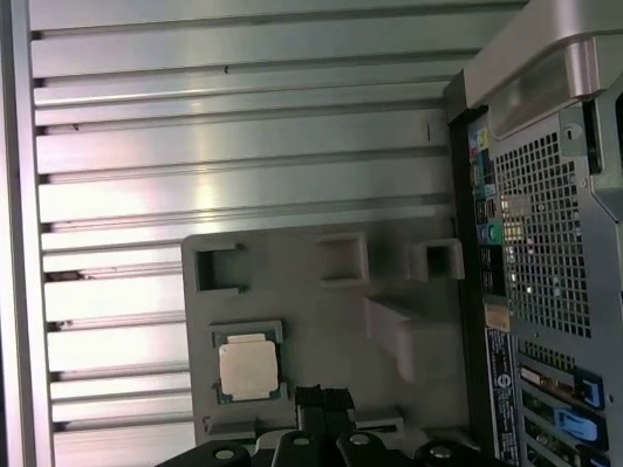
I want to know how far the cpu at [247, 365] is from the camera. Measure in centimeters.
about 34.6cm

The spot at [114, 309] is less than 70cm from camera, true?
yes

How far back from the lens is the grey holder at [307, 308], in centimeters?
about 36.5cm

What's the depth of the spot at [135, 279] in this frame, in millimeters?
about 365mm

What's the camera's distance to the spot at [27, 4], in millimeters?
about 368mm

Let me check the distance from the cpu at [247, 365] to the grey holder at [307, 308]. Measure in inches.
about 2.5in

